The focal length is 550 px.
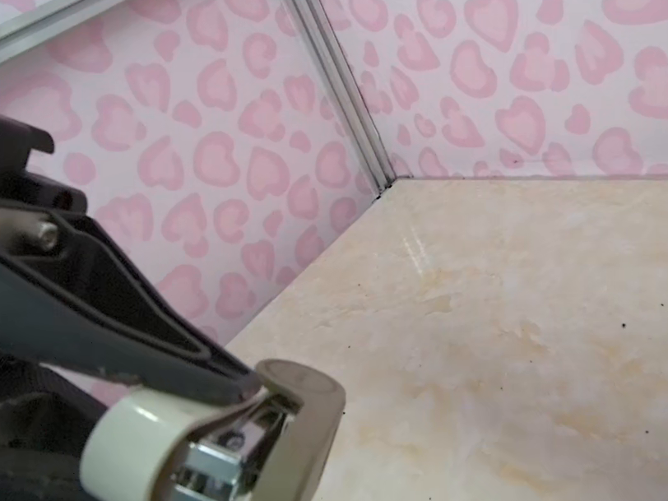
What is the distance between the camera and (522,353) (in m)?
0.458

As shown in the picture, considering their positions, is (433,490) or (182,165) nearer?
(433,490)

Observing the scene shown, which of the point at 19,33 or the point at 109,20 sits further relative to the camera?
the point at 109,20

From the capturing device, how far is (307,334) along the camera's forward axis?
2.127 ft

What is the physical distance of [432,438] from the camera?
436mm

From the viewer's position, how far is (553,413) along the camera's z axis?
15.59 inches

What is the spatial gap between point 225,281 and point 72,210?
2.148 feet

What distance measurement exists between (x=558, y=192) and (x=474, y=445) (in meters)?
0.333

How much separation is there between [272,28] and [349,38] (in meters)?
0.112

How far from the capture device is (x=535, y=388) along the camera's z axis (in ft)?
1.384

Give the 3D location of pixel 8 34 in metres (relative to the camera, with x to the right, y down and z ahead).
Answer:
(-0.339, -0.214, 0.629)

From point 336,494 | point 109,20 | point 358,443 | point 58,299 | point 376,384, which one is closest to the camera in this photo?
point 58,299

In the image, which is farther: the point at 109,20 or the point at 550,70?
the point at 109,20

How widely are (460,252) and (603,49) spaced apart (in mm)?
252

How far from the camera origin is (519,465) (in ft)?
1.236

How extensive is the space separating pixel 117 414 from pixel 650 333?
41.3cm

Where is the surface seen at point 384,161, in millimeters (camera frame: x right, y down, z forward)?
(90, -138, 922)

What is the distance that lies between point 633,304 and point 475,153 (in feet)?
1.247

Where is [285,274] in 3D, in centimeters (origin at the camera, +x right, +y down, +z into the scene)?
(-7.0, 3.6, 87.0)

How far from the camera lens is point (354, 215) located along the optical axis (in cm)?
93.6

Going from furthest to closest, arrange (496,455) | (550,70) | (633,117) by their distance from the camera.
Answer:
(550,70)
(633,117)
(496,455)

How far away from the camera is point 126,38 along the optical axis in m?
0.718

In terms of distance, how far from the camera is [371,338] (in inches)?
22.95
